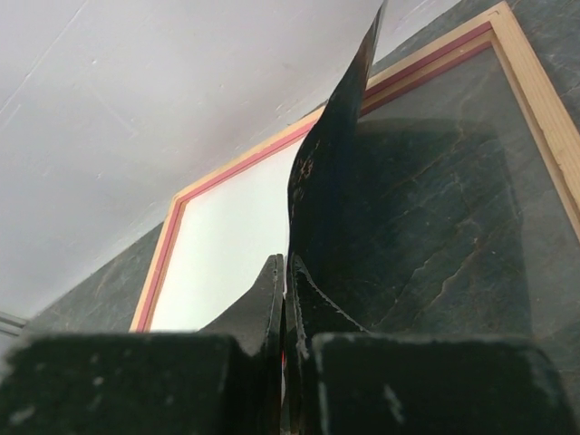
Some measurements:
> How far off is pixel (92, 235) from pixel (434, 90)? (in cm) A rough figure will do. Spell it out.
fifty-five centimetres
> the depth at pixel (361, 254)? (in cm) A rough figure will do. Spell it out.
thirty centimetres
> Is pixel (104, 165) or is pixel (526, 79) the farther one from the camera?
pixel (104, 165)
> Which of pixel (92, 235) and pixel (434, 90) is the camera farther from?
pixel (92, 235)
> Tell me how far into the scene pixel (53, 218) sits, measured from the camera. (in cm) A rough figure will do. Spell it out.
sixty centimetres
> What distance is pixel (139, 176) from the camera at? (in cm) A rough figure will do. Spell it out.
fifty-five centimetres
